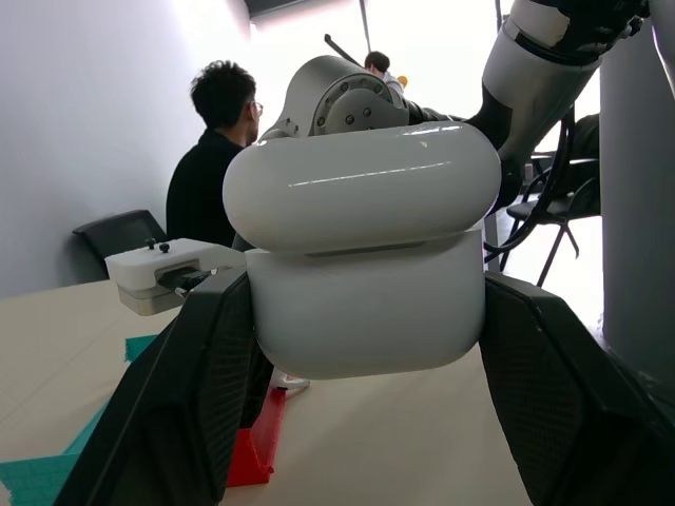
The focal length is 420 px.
What's the distance to the surface at (141, 369) from the camera position? No need to be exact. 64mm
What's the z-distance of the white case at (364, 264) from the camera? No need to be exact. 83mm
What's the 3D distance the white case at (364, 264) to the surface at (312, 371)? No need to be exact. 24mm
Give me the direct distance from the surface at (400, 99) to the surface at (272, 466). No need to be exact. 226mm
